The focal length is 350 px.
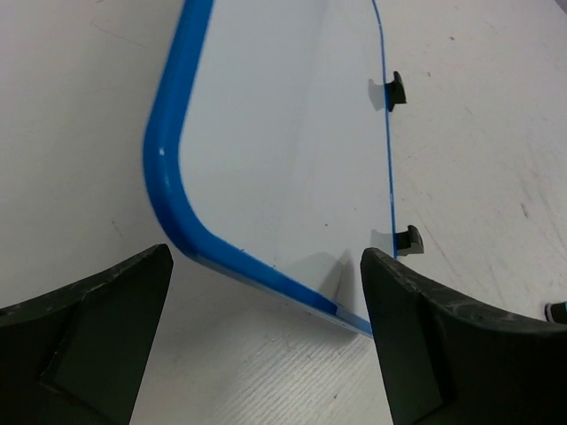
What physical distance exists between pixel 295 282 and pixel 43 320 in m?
0.068

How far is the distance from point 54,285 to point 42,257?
0.017 meters

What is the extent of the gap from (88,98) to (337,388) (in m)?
0.246

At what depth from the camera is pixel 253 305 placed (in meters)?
0.218

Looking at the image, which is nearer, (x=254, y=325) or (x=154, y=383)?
(x=154, y=383)

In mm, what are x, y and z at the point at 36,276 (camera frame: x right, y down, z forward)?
(-125, 32, 180)

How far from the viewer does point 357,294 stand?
0.543ft

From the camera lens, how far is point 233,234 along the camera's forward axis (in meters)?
0.085

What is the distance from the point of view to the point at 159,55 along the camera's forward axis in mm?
257

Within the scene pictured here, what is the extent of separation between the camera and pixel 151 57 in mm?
254

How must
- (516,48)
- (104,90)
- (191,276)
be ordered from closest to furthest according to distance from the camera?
1. (191,276)
2. (104,90)
3. (516,48)

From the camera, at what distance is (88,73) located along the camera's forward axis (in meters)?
0.231

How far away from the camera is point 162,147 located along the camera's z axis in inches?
2.60

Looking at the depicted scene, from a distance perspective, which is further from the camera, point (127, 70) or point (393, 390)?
point (127, 70)

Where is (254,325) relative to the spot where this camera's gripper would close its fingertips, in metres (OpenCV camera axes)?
(-0.008, 0.051, 0.064)

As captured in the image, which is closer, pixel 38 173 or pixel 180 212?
pixel 180 212

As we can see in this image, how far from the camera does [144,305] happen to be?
12.4 cm

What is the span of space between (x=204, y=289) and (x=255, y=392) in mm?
67

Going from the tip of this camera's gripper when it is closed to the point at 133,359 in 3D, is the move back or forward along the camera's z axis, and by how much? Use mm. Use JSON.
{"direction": "back", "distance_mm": 35}

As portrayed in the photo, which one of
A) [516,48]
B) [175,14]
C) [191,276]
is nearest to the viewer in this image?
[191,276]

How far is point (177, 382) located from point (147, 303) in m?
0.083

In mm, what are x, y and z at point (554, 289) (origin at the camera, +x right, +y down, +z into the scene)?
(271, 72, 336)

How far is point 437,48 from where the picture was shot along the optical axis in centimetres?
41.4

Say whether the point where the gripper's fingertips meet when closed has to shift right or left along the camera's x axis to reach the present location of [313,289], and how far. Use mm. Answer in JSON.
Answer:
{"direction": "right", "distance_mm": 18}

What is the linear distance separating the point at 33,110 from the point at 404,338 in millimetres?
236

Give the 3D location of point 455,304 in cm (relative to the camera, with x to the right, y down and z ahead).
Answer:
(4.5, 2.2, 8.6)

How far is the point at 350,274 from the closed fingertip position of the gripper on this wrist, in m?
0.043
